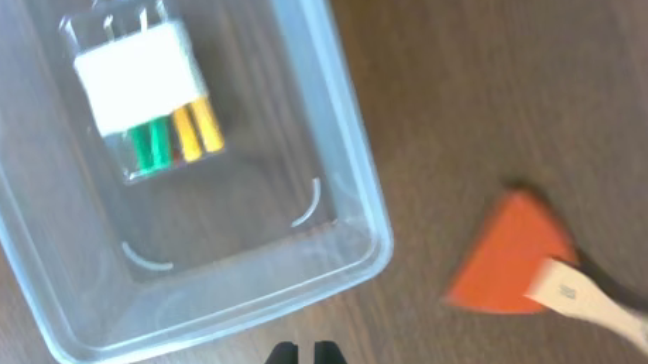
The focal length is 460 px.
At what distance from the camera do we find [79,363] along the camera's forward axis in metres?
0.247

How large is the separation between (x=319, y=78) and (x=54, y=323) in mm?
244

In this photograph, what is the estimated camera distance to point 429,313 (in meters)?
0.355

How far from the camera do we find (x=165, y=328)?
0.273 metres

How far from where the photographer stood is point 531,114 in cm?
35.4

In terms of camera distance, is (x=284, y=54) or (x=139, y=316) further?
(x=284, y=54)

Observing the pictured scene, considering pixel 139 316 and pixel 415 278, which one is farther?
pixel 415 278

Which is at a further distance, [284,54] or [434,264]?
[434,264]

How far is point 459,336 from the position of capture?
1.182ft

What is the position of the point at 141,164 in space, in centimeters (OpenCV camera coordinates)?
(-12.1, -1.2, 29.8)

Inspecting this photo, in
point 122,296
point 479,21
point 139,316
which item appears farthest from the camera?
point 479,21

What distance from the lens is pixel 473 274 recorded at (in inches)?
14.05

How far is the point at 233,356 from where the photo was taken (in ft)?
1.101

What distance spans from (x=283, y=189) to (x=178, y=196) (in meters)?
0.075

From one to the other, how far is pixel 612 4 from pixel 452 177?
175mm

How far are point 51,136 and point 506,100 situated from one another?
327mm

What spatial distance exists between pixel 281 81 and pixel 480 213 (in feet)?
0.588

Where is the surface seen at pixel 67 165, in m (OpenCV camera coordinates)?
(-0.178, -0.011, 0.308)

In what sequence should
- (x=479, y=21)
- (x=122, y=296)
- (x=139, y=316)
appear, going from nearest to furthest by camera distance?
(x=139, y=316) → (x=122, y=296) → (x=479, y=21)

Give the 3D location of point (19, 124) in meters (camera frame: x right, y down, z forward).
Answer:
(-0.208, -0.039, 0.302)

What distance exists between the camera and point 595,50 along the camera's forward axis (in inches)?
14.05

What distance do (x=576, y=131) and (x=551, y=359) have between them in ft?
0.598

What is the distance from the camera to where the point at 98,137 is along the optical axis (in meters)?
0.309
